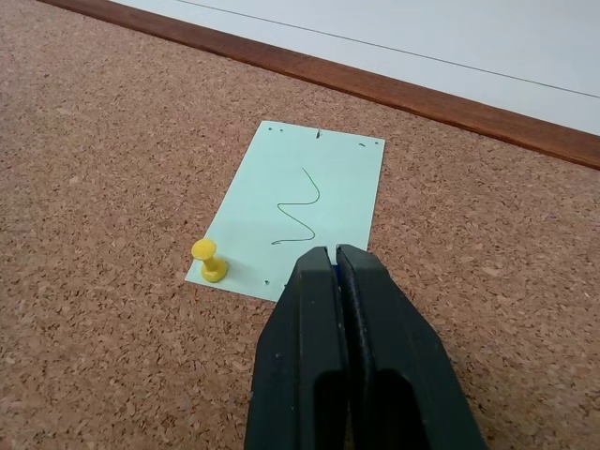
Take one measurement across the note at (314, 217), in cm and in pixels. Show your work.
Actual size ≈ 5.1 cm
Edge pixels: (224, 196), (370, 230)
Apparent size = √((370 - 224)² + (230 - 196)²) = 150 px
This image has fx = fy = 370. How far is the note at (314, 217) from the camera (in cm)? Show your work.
Depth = focal length × actual size / apparent size = 370 × 5.1 / 150 = 12.6 cm
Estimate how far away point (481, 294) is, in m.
0.103
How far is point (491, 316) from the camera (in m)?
0.099
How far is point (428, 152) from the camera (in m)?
0.140
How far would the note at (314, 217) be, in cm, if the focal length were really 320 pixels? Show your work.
Depth = focal length × actual size / apparent size = 320 × 5.1 / 150 = 10.9 cm
